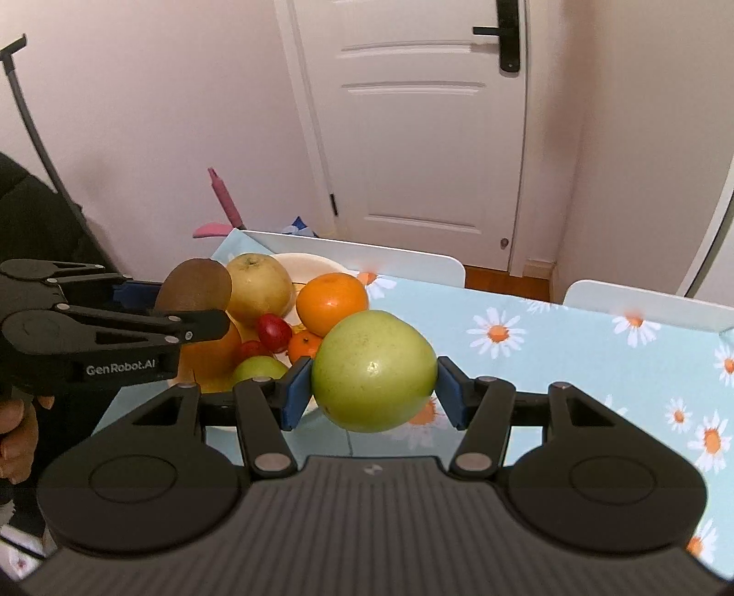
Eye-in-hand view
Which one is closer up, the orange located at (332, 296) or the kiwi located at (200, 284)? The kiwi
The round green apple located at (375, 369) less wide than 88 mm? Yes
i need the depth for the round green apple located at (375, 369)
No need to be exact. Approximately 116 mm
